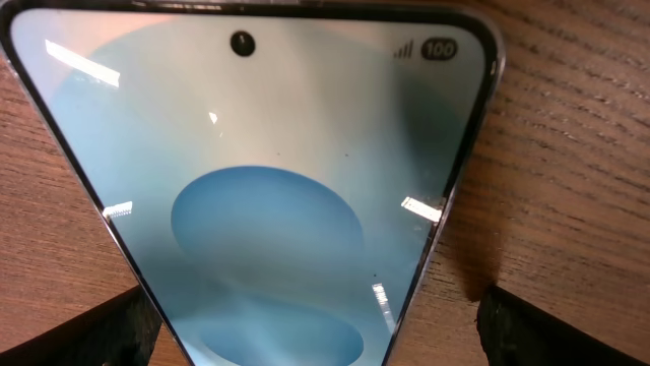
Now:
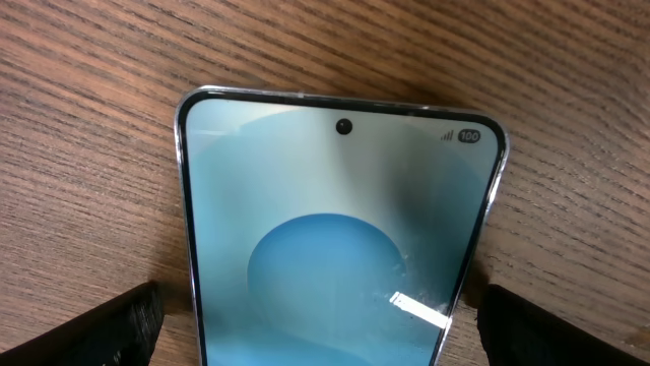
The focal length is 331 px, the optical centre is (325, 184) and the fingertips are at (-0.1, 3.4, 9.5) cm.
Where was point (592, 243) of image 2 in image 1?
[641, 183]
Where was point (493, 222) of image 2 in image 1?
[508, 161]
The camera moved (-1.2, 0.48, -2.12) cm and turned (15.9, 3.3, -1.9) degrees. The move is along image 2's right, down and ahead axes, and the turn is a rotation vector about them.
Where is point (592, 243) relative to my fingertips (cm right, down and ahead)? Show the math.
In image 1: (641, 183)
Lens distortion: small
With the camera's turn undone = (641, 183) rotated by (-15.9, -3.3, 1.9) degrees = (617, 285)
Shift in y = 285 - 243 = 42 px
Pixels from centre = 285 - 184 = 101 px
Depth = (focal length * move down - pixels from centre * move ahead) / shift = (331 * 0.48 - 101 * (-2.12)) / 42 = (158.88 - (-214.12)) / 42 = 373 / 42 = 8.9 cm
Right of the camera = (x - centre x) * depth / focal length = (592 - 325) * 8.9 / 331 = 7.2 cm
Down from the camera = (y - centre y) * depth / focal length = (243 - 184) * 8.9 / 331 = 1.6 cm
Offset = (right, down, depth) - fingertips = (7.2, 1.6, 8.9) - (-0.1, 3.4, 9.5) = (7.3, -1.8, -0.6) cm
Between the fingers? no
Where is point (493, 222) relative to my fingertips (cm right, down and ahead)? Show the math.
In image 1: (508, 161)
Lens distortion: small
With the camera's turn undone = (508, 161) rotated by (-15.9, -3.3, 1.9) degrees = (487, 259)
Shift in y = 259 - 222 = 37 px
Pixels from centre = 259 - 184 = 75 px
Depth = (focal length * move down - pixels from centre * move ahead) / shift = (331 * 0.48 - 75 * (-2.12)) / 37 = (158.88 - (-159)) / 37 = 317.88 / 37 = 8.6 cm
Right of the camera = (x - centre x) * depth / focal length = (493 - 325) * 8.6 / 331 = 4.4 cm
Down from the camera = (y - centre y) * depth / focal length = (222 - 184) * 8.6 / 331 = 1.0 cm
Offset = (right, down, depth) - fingertips = (4.4, 1.0, 8.6) - (-0.1, 3.4, 9.5) = (4.5, -2.4, -0.9) cm
Between the fingers? no
